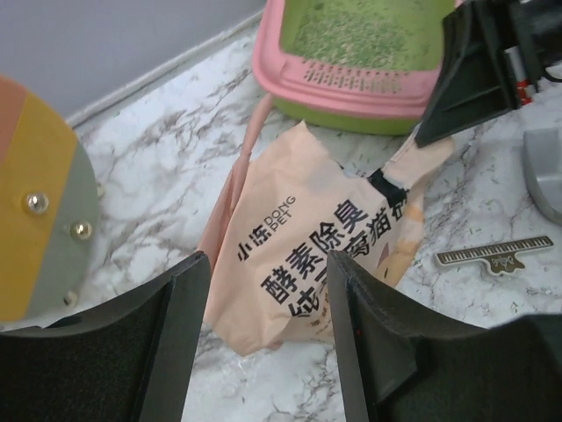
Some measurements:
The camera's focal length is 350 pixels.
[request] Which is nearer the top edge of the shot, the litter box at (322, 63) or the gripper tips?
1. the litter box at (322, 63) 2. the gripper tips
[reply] 1
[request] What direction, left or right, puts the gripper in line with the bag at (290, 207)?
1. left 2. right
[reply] 2
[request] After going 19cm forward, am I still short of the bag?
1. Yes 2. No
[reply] 2
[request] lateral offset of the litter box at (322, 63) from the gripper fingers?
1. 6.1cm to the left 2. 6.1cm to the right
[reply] 2
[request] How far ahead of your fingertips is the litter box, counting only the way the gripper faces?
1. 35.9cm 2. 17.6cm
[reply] 1
